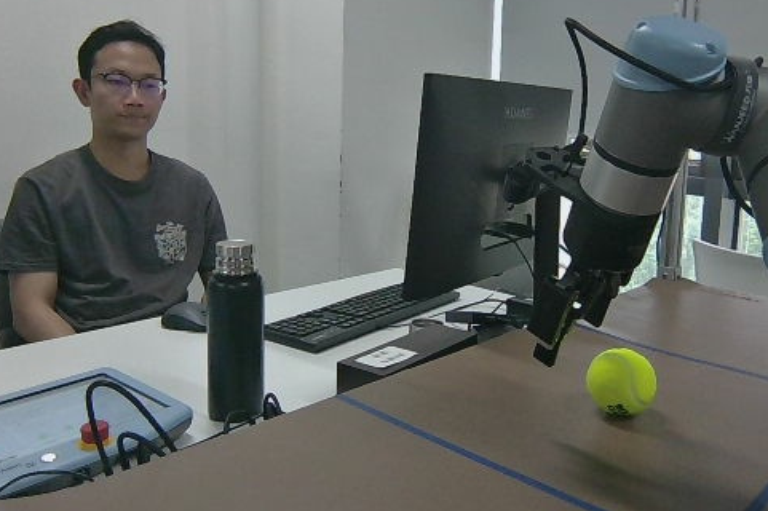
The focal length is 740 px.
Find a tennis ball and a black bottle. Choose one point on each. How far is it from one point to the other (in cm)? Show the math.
Tennis ball: at (621, 374), depth ≈ 73.5 cm
Black bottle: at (235, 286), depth ≈ 91.5 cm
Offset in the image plane ≈ 43.8 cm
Depth offset = 91.5 − 73.5 = 18.0 cm
Straight-line distance = √(offset in the image plane² + depth offset²) = √(43.8² + 18.0²) = 47.4 cm
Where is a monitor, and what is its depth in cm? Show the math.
Position in the image: (479, 125)
Opposite edges: (478, 282), (498, 82)
Apparent span = √((498 − 478)² + (282 − 82)²) = 201 px
Real span ≈ 31.5 cm
Depth = focal length × real span / apparent span = 740 × 31.5 / 201 = 116.0 cm
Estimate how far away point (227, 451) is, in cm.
64.8
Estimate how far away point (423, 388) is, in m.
0.799
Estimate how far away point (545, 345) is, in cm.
66.3
